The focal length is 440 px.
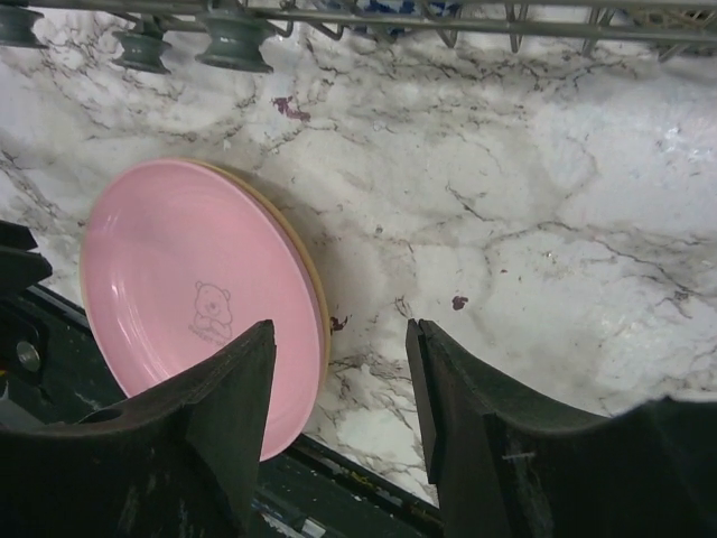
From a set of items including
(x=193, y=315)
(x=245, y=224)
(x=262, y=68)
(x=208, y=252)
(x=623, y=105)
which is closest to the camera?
(x=262, y=68)

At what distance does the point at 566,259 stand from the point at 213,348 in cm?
23.0

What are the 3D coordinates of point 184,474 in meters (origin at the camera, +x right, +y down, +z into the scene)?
(-0.031, 0.035, 0.075)

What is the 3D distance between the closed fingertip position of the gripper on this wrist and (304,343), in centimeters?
12.4

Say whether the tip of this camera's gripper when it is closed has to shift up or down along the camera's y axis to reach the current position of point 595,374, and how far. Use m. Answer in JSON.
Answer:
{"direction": "down", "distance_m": 0.035}

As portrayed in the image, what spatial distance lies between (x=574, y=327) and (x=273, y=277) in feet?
0.56

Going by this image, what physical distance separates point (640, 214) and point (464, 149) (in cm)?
8.8

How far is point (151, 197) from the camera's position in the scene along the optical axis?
280 mm

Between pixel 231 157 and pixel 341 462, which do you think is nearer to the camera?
pixel 231 157

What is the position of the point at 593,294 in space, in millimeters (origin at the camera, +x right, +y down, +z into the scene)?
(117, 11, 220)

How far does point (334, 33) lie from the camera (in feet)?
0.76

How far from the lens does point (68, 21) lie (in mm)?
294

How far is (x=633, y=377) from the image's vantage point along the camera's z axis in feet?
0.73

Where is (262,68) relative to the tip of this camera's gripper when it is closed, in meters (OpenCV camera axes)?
(-0.033, -0.099, 0.021)

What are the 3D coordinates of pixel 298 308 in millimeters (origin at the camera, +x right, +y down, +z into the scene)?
(-38, 22, 263)

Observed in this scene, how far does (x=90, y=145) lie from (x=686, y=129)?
36.3 cm

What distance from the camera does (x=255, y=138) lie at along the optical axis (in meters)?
0.27

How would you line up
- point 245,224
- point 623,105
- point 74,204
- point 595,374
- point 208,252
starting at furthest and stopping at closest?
point 74,204
point 208,252
point 245,224
point 595,374
point 623,105

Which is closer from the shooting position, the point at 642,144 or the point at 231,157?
the point at 642,144

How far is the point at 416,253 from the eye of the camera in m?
0.25

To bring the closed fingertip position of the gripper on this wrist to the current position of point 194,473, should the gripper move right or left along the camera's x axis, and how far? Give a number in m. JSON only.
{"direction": "left", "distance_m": 0.025}

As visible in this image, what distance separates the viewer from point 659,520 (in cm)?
3.3

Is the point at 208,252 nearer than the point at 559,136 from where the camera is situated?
No

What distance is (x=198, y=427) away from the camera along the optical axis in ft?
0.27

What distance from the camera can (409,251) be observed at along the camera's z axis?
0.25 meters

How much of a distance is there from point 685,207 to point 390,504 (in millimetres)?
255

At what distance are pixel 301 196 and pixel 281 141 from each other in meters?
0.03
